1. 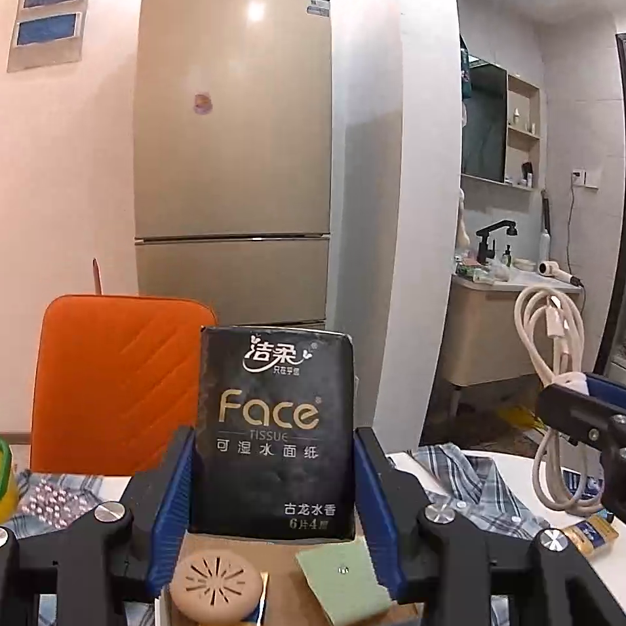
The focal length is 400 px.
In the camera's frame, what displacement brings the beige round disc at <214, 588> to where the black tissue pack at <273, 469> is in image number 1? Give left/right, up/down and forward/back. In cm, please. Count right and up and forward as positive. +4.8, +18.6, -19.7
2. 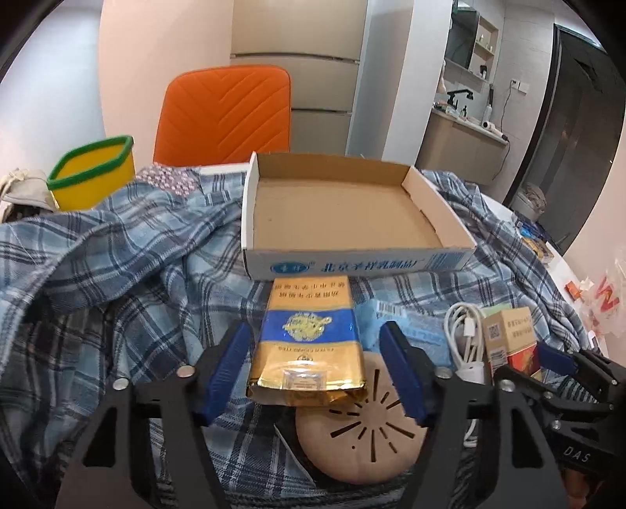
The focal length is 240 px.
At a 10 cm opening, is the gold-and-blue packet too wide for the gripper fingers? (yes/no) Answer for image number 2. no
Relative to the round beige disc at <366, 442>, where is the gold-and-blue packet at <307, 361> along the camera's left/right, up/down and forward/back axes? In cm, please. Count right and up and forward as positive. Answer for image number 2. -3.0, +4.5, +1.3
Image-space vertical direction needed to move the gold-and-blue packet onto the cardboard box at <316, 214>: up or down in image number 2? up
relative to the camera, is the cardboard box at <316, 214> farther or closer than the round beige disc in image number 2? farther
